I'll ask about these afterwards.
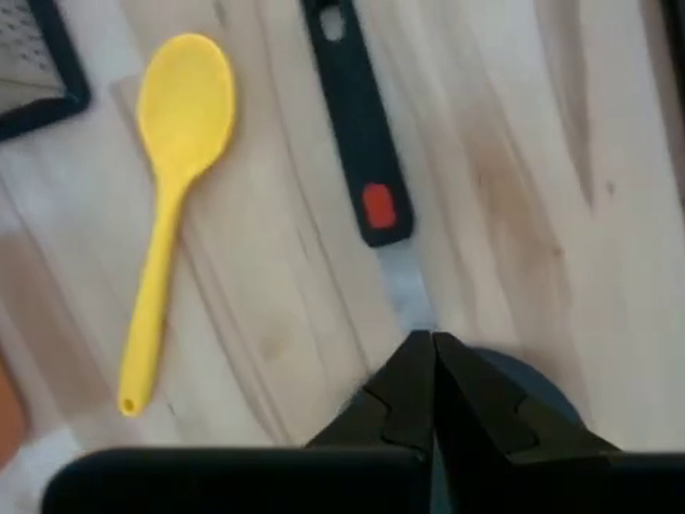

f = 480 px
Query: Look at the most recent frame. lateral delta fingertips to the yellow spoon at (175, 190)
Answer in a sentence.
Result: The side-to-side move that centers the gripper on the yellow spoon at (175, 190) is 4.4 inches to the left.
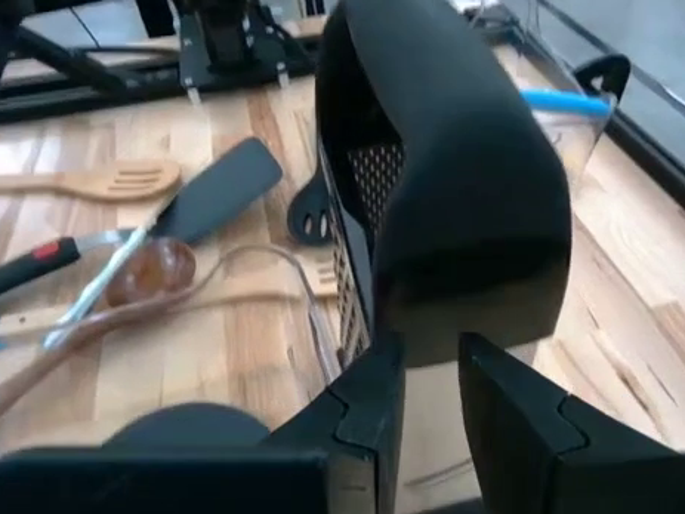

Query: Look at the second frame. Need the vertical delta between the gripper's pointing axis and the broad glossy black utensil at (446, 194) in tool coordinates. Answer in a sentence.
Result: In the end effector's frame, the broad glossy black utensil at (446, 194)'s up/down displacement from the approach line is 1.3 inches up.
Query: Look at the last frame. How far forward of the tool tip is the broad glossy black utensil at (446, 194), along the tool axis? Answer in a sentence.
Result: The forward distance from the fingertips along the approach axis to the broad glossy black utensil at (446, 194) is 0.2 inches.
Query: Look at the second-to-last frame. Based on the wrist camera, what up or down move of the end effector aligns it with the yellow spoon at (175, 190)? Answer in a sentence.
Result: In the end effector's frame, the yellow spoon at (175, 190)'s up/down displacement from the approach line is 0.4 inches up.
